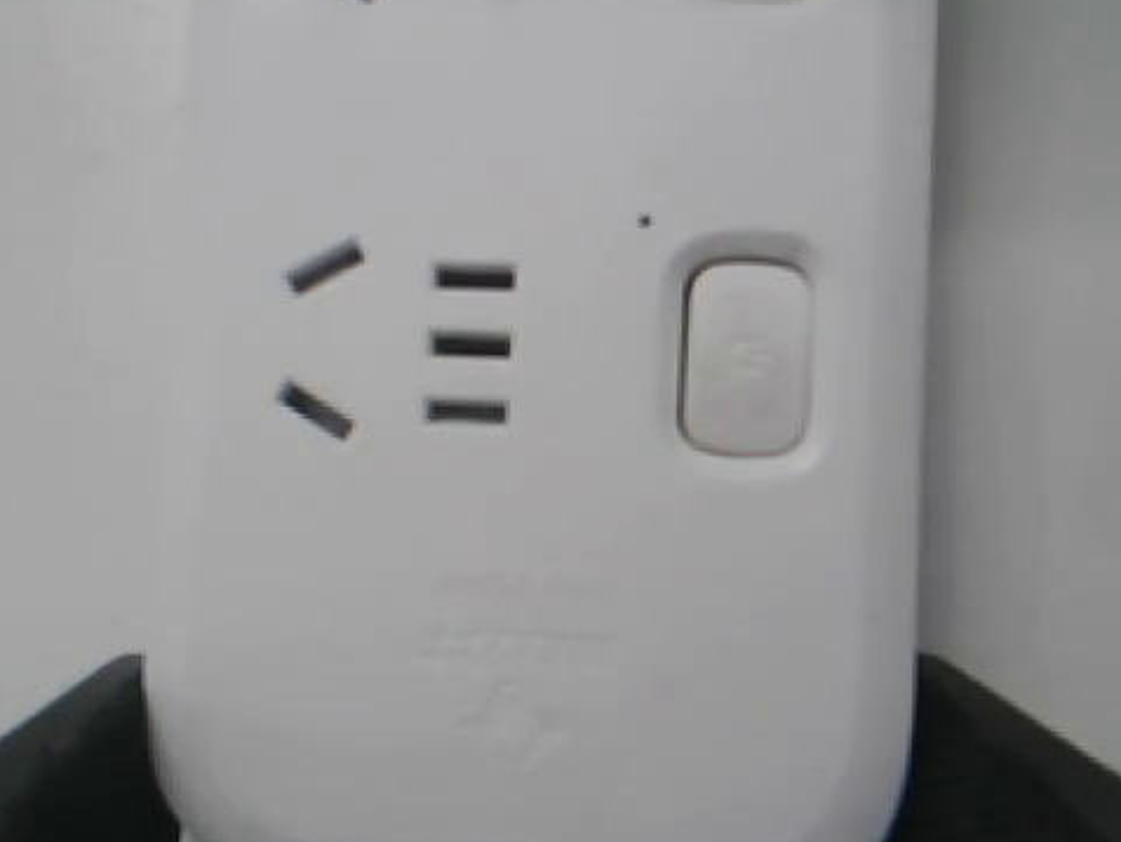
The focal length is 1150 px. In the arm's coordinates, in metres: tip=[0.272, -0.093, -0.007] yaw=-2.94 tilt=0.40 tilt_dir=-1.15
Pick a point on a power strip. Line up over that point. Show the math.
Power strip: pixel (536, 619)
Where the gripper would land: (535, 787)
Offset right in the picture ≈ 0.002 m
Offset up in the picture ≈ 0.019 m
Picture right, in the arm's axes = (cos(yaw), sin(yaw)) = (cos(-2.94), sin(-2.94)) = (-0.980, -0.200)
Picture up, in the arm's axes = (-sin(yaw), cos(yaw)) = (0.200, -0.980)
Move = offset right * picture right + offset up * picture up = 0.002 * (-0.980, -0.200) + 0.019 * (0.200, -0.980) = (0.002, -0.019) m
Goal = tip + move = (0.272, -0.093) + (0.002, -0.019) = (0.274, -0.112) m
Distance to move = sqrt(0.002^2 + (-0.019)^2) = 0.019 m
Lined up before moving (within 0.02 m)? 0.019 < 0.02, so yes
